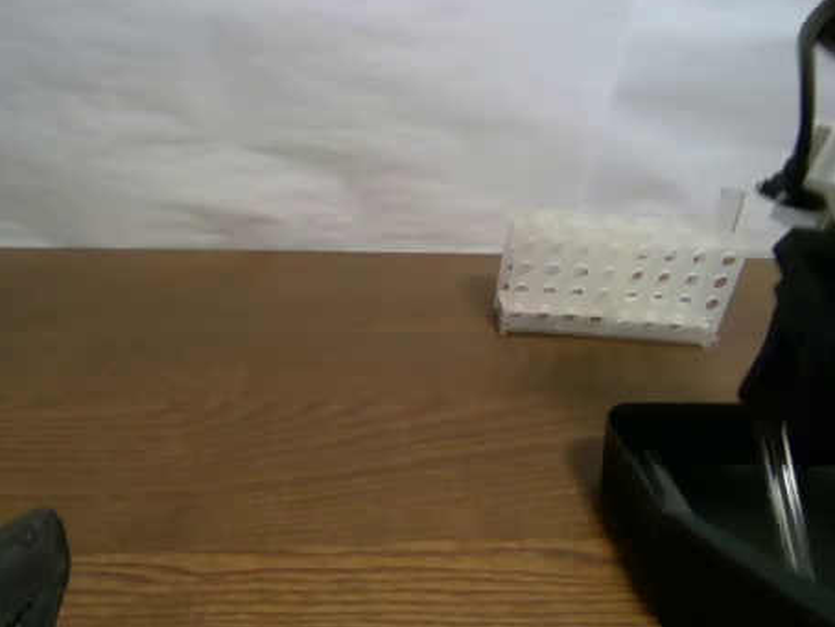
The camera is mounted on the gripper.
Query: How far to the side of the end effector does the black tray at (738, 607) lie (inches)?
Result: 1.9 right
